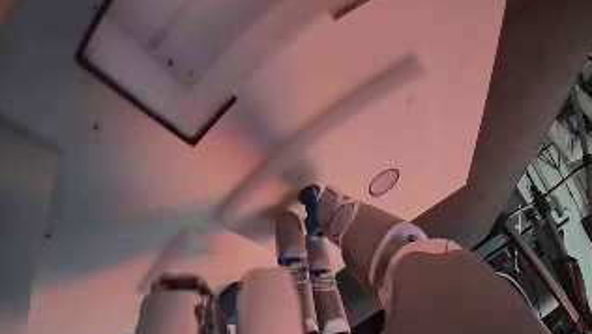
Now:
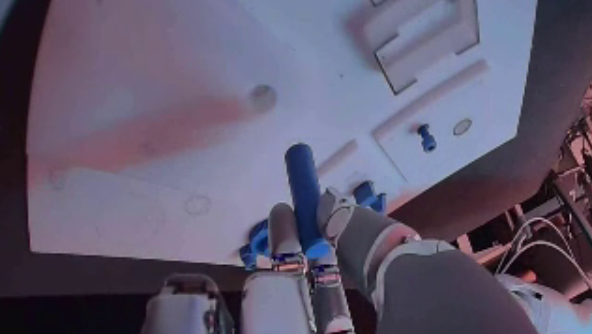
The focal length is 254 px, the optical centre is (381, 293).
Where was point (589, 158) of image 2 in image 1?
[538, 194]
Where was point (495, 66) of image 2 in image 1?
[438, 76]
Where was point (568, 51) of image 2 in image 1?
[544, 61]
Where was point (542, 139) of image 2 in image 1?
[496, 183]
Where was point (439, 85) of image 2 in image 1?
[330, 114]
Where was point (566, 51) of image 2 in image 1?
[542, 61]
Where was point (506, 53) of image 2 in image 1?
[458, 52]
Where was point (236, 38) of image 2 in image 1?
out of view
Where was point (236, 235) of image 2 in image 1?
out of view
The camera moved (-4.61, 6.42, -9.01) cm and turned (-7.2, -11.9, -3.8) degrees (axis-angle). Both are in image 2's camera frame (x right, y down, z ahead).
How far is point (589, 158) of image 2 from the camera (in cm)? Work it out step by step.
Match in image 1: (538, 194)
Lens distortion: too large to triangulate
Depth ≈ 57.1 cm
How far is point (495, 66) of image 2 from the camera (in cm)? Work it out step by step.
Match in image 1: (438, 76)
Lens distortion: too large to triangulate
Depth ≈ 17.8 cm
